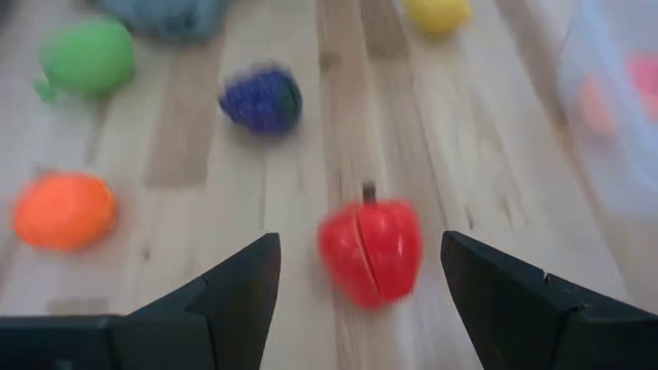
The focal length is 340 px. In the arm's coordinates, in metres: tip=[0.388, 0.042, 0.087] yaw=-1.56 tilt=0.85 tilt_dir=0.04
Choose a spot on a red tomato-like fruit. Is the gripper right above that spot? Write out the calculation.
Red tomato-like fruit: pixel (370, 250)
Spot straight below the gripper: (353, 287)
Error right in the image ~ 0.008 m
Error up in the image ~ 0.015 m
Image right, in the arm's axes = (cos(yaw), sin(yaw)) = (cos(-1.56), sin(-1.56)) = (0.011, -1.000)
Image up, in the arm's axes = (-sin(yaw), cos(yaw)) = (1.000, 0.011)
Move = error right * image right + error up * image up = 0.008 * (0.011, -1.000) + 0.015 * (1.000, 0.011) = (0.015, -0.008) m
Goal = tip + move = (0.388, 0.042) + (0.015, -0.008) = (0.403, 0.034) m
Distance to move = sqrt(0.015**2 + (-0.008)**2) = 0.017 m
Lined up (within 0.02 m)? 0.017 < 0.02, so yes
